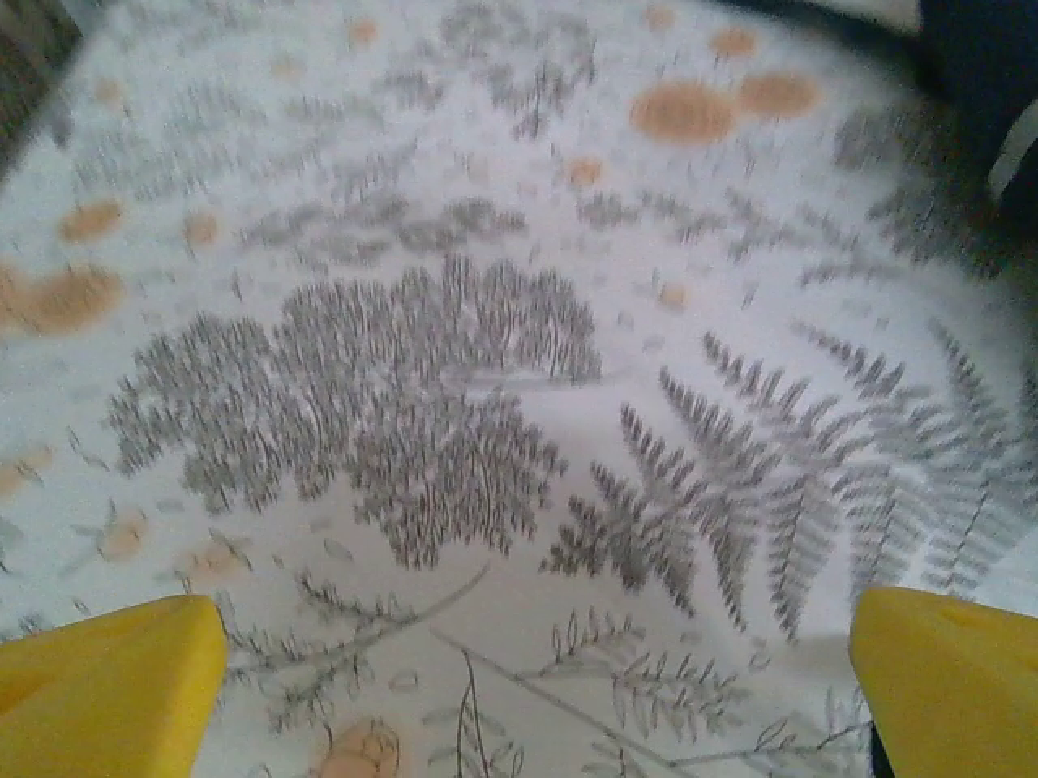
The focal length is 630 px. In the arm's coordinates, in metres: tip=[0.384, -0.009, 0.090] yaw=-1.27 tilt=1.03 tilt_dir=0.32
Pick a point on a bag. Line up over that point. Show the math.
Bag: pixel (993, 81)
Where the gripper would land: (546, 690)
Gap right in the image ≈ 0.142 m
Gap up in the image ≈ 0.159 m
Image right, in the arm's axes = (cos(yaw), sin(yaw)) = (cos(-1.27), sin(-1.27)) = (0.296, -0.955)
Image up, in the arm's axes = (-sin(yaw), cos(yaw)) = (0.955, 0.296)
Move = gap right * image right + gap up * image up = 0.142 * (0.296, -0.955) + 0.159 * (0.955, 0.296) = (0.194, -0.089) m
New position = tip + move = (0.384, -0.009) + (0.194, -0.089) = (0.578, -0.098) m
Length of the move = sqrt(0.194^2 + (-0.089)^2) = 0.213 m
Lined up to begin with (within 0.02 m)? 0.213 >= 0.02, so no
